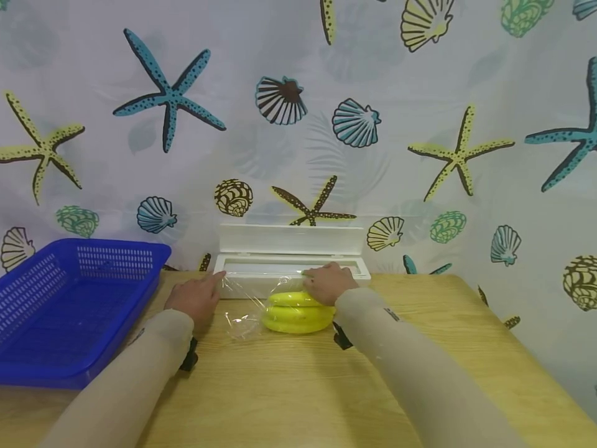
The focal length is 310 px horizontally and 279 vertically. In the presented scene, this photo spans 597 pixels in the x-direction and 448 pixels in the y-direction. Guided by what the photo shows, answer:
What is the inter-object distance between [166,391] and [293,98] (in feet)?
1.928

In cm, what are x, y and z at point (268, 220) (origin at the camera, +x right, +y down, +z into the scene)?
(-6.7, -1.0, 69.6)

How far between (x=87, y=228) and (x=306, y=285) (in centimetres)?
51.0

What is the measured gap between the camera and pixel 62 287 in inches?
25.96

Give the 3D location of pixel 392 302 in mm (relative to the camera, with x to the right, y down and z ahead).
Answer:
(224, 208, 753)

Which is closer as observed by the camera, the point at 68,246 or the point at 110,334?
the point at 110,334

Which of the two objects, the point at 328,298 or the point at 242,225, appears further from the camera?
the point at 242,225

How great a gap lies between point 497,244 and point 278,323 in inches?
19.43

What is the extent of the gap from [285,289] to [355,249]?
0.712 ft

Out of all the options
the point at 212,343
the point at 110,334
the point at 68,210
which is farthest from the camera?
the point at 68,210

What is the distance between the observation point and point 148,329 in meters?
0.445

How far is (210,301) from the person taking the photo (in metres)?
0.562

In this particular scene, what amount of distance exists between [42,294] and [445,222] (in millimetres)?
893

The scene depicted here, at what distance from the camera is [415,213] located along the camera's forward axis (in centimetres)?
73.3

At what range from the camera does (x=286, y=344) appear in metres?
0.590

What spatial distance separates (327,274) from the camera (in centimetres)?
58.4

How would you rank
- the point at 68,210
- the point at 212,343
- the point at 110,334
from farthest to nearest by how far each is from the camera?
the point at 68,210, the point at 212,343, the point at 110,334

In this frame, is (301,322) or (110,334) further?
(301,322)

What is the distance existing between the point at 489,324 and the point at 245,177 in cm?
62.4

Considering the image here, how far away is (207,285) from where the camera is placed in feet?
1.878

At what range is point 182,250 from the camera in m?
0.732

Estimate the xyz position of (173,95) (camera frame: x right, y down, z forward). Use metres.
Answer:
(-0.222, -0.252, 0.543)

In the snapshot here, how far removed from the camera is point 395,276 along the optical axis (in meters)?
0.821
